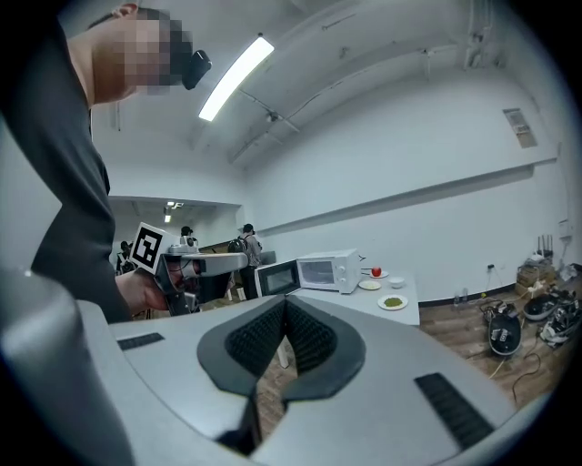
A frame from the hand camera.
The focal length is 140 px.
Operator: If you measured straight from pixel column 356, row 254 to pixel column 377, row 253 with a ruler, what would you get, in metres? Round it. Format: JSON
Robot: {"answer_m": 1.0}
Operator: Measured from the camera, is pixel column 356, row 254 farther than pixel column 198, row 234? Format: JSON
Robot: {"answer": false}
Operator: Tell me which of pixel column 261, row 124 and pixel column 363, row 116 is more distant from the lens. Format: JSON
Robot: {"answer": "pixel column 261, row 124"}
